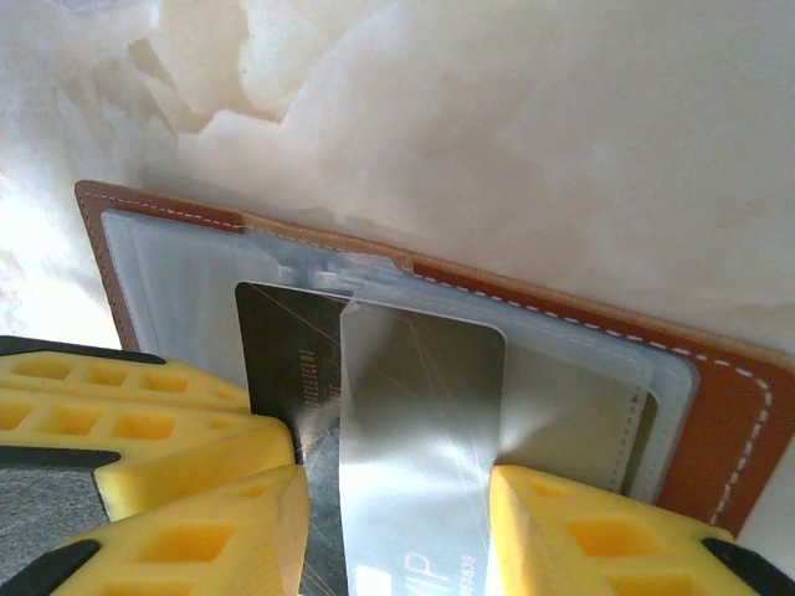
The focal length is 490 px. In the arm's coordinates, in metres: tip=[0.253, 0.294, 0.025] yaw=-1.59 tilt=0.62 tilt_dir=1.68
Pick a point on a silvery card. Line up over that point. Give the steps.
Silvery card: pixel (422, 410)
Where the gripper would land: (414, 472)
Gap right in the picture ≈ 0.001 m
Gap up in the picture ≈ 0.015 m
Picture right, in the arm's axes = (cos(yaw), sin(yaw)) = (cos(-1.59), sin(-1.59)) = (-0.019, -1.000)
Picture up, in the arm's axes = (-sin(yaw), cos(yaw)) = (1.000, -0.019)
Move = gap right × picture right + gap up × picture up = 0.001 × (-0.019, -1.000) + 0.015 × (1.000, -0.019) = (0.015, -0.001) m
Goal = tip + move = (0.253, 0.294) + (0.015, -0.001) = (0.268, 0.293) m
Distance to move = √(0.015² + (-0.001)²) = 0.015 m
Lined up already (within 0.02 m)? 0.015 < 0.02, so yes
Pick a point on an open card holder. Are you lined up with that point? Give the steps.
Open card holder: pixel (733, 422)
Where the gripper would land: (414, 472)
Gap right in the picture ≈ 0.045 m
Gap up in the picture ≈ 0.030 m
Picture right, in the arm's axes = (cos(yaw), sin(yaw)) = (cos(-1.59), sin(-1.59)) = (-0.019, -1.000)
Picture up, in the arm's axes = (-sin(yaw), cos(yaw)) = (1.000, -0.019)
Move = gap right × picture right + gap up × picture up = 0.045 × (-0.019, -1.000) + 0.030 × (1.000, -0.019) = (0.029, -0.046) m
Goal = tip + move = (0.253, 0.294) + (0.029, -0.046) = (0.282, 0.248) m
Distance to move = √(0.029² + (-0.046)²) = 0.054 m
Lined up (within 0.02 m)? 0.054 ≥ 0.02, so no
